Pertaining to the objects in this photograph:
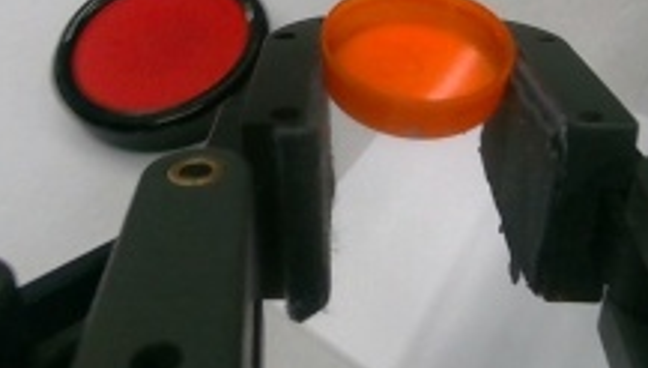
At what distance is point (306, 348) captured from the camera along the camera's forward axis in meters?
0.16

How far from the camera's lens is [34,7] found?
0.24m

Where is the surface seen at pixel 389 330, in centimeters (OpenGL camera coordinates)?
(1.7, -3.6, -16.4)

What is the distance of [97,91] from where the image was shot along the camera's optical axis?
19.8cm

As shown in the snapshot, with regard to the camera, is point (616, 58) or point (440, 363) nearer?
point (440, 363)

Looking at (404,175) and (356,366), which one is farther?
(404,175)

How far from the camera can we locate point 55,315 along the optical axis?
0.244 ft

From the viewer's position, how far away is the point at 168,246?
67 mm

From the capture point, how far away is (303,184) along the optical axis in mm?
81

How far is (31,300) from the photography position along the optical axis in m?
0.07

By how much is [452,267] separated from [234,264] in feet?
0.38

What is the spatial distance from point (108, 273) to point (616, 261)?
5.9 centimetres

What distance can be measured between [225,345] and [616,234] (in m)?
0.05

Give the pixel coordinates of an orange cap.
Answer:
[419,58]

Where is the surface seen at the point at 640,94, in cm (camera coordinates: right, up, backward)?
(9.7, 2.7, -19.0)

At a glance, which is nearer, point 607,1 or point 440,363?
point 440,363

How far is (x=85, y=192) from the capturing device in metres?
0.20

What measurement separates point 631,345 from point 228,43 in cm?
15.6
